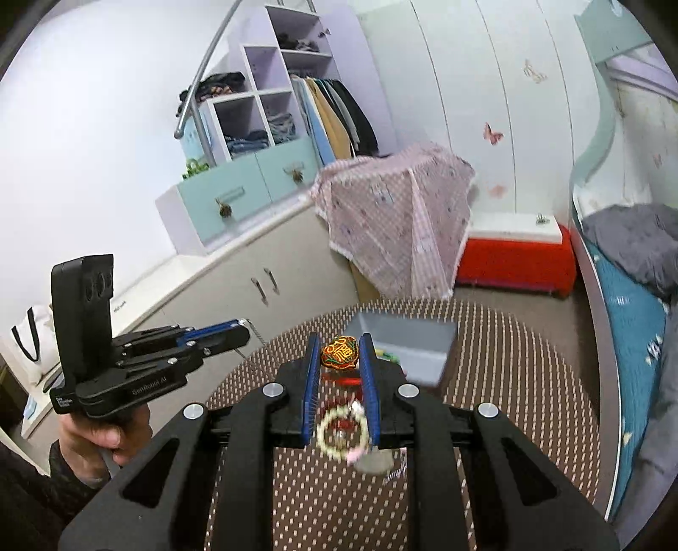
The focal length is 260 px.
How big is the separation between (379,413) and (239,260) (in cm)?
89.9

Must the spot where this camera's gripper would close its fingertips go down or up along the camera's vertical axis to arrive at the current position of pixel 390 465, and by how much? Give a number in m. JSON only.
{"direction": "down", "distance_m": 0.165}

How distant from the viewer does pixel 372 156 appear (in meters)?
1.456

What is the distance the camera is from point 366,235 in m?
1.160

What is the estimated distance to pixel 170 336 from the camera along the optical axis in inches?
7.46

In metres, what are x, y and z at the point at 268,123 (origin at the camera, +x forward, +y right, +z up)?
(1.010, -0.313, 0.688)

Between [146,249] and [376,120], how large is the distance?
148.1 cm

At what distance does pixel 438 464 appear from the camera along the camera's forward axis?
0.044 m

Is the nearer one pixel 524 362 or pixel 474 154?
pixel 524 362

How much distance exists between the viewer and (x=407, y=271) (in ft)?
3.600

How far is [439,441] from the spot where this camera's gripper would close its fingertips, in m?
0.081

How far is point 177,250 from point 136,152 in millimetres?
539

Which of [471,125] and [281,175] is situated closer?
[281,175]

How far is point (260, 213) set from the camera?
1048 mm

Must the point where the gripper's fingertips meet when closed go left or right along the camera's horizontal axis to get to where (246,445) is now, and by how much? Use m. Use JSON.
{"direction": "left", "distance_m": 0.023}

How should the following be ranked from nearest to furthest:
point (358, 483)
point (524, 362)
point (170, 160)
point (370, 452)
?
1. point (358, 483)
2. point (370, 452)
3. point (524, 362)
4. point (170, 160)

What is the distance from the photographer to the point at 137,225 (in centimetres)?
94.2

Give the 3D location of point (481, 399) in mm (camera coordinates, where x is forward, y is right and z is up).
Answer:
(258, 174, -148)

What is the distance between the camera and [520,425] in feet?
0.674

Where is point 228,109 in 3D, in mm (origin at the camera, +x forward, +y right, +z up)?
(942, -495, 758)

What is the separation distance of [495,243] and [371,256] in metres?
0.676

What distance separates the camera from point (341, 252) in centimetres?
126.0

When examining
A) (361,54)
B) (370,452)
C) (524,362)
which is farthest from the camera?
(361,54)

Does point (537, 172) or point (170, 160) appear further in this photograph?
point (537, 172)

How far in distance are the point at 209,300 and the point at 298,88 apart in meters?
1.114

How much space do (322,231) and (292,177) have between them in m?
0.291

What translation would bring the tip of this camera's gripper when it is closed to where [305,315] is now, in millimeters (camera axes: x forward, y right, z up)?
(1047, -147, -137)
